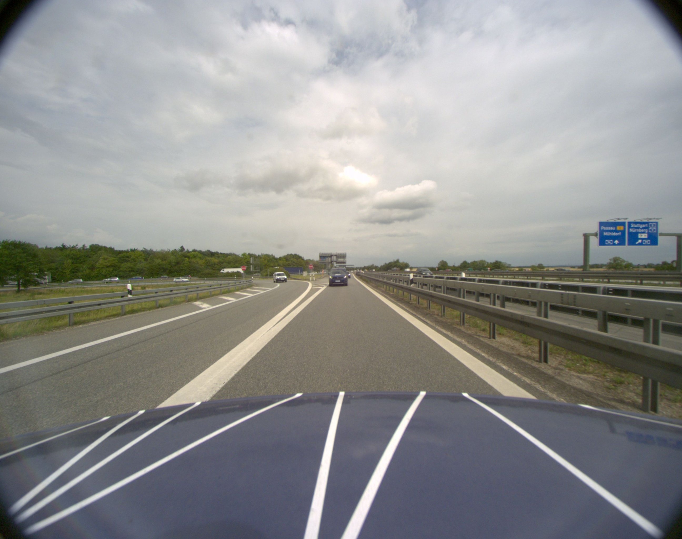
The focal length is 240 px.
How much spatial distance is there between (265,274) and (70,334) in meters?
71.6

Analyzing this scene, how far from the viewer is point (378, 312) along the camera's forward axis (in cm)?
927

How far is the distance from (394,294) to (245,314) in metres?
9.24

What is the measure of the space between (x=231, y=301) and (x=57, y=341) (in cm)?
797

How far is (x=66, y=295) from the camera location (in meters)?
50.5

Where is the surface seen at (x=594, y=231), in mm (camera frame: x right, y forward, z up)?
(41513, 39372, 6639)

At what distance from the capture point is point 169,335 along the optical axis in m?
6.80

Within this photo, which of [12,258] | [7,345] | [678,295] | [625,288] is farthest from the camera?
[12,258]

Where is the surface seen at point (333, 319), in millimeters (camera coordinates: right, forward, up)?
(-300, 8055, -1584)

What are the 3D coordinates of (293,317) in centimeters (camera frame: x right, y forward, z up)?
(-175, 856, -163)

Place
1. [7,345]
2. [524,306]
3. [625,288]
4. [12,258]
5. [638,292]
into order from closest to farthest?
1. [524,306]
2. [7,345]
3. [638,292]
4. [625,288]
5. [12,258]

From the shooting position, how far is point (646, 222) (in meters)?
38.9

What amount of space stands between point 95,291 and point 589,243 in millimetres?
98659

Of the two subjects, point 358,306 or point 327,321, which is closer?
point 327,321

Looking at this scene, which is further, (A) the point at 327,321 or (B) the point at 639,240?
(B) the point at 639,240

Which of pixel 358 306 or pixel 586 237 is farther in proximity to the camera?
pixel 586 237

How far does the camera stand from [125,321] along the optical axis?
9.15m

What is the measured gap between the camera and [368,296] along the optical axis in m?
14.3

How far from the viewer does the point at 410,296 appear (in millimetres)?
11978

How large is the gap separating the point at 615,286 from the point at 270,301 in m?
22.9

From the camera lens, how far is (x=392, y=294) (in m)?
15.1

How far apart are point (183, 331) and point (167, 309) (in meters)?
7.01

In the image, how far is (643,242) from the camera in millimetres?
38838
